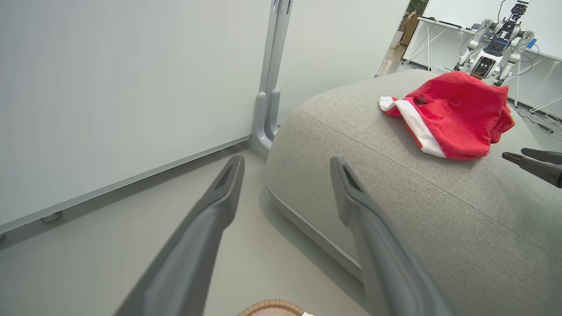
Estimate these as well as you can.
### Okay, the seat located at 394,197 versus the spot at pixel 205,55: which one's closer to the camera?
The seat located at 394,197

### What depth does the camera see the grey post located at 269,87 at? No need to be exact.
70 centimeters

### Camera-to-spot at pixel 507,213 range? No need to be exact.
28 centimeters

### Give the depth of the spot at pixel 427,36 relative to the camera. No need to be exact.
308 centimeters

